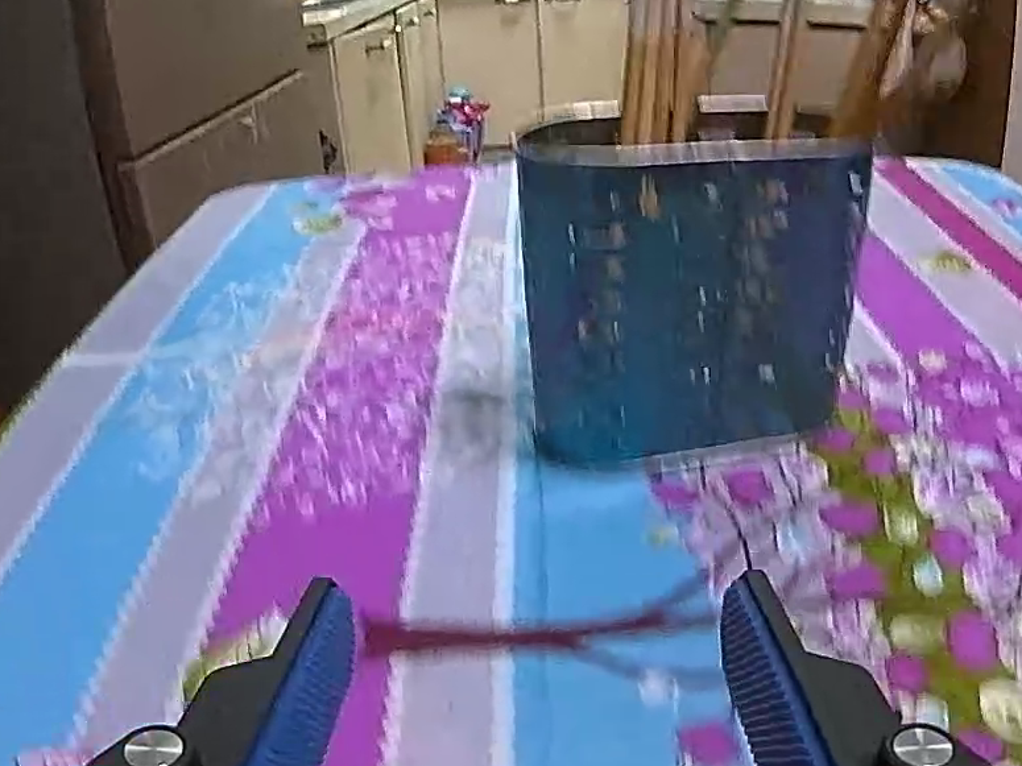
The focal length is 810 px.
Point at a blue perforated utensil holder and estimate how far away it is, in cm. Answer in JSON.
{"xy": [686, 278], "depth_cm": 30.7}
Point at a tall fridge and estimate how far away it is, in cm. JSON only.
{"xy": [174, 28], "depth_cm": 85.1}
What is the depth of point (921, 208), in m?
0.617
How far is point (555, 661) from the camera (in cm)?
26.7
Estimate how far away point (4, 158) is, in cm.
80.1
